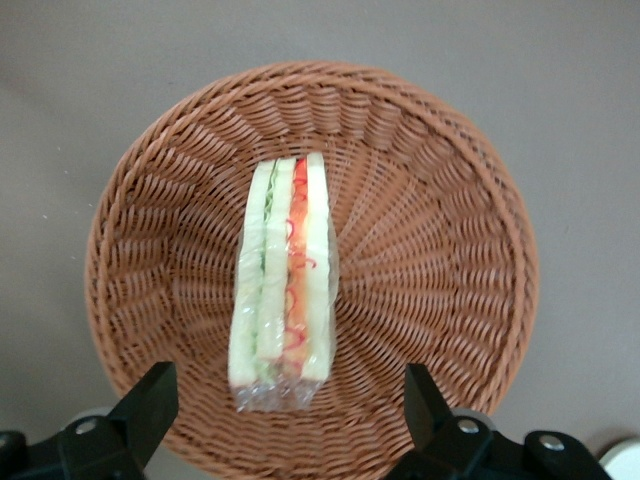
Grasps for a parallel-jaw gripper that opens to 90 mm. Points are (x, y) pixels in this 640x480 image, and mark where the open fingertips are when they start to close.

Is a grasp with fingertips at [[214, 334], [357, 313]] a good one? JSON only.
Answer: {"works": true}

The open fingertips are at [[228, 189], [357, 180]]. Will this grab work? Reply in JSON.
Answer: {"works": false, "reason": "off_balance"}

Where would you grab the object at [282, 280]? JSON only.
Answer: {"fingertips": [[206, 291], [361, 295]]}

